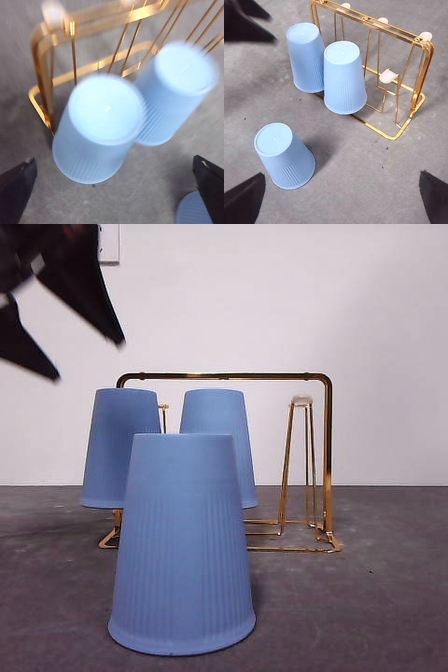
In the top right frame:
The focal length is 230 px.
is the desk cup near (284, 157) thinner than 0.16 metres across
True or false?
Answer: True
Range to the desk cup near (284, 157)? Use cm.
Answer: Its depth is about 33.7 centimetres.
